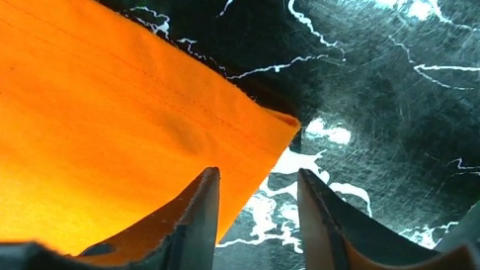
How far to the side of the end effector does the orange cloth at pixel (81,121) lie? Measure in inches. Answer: Approximately 2.6 in left.
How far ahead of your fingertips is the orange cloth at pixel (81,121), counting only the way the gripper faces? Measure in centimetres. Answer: 1.4 cm in the pointing direction.
